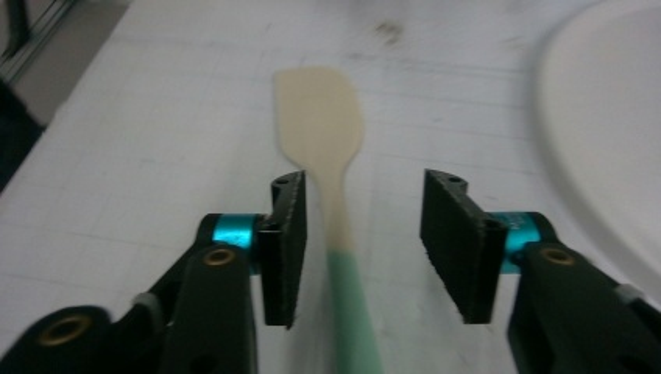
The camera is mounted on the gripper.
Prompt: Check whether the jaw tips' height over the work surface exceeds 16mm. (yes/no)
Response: yes

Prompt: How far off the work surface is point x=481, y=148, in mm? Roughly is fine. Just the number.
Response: 0

